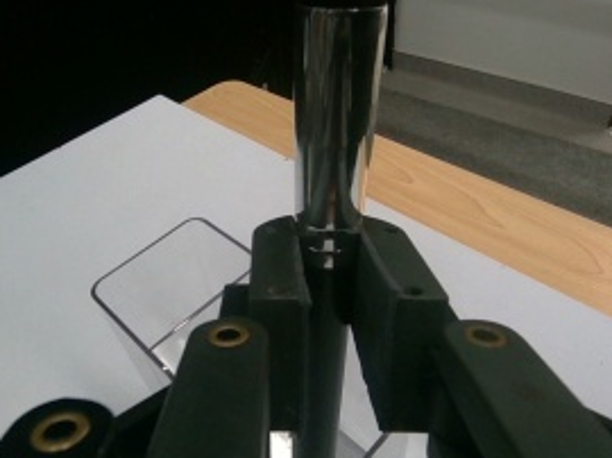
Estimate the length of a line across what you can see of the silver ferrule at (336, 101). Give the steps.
Physical size: about 3.8 cm
Opposite edges: (329, 231), (342, 9)
Size in pixels = sqrt((342 - 329)^2 + (231 - 9)^2) = 222 px
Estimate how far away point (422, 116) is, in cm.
168.2
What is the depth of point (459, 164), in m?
1.477
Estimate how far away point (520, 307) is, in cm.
29.6
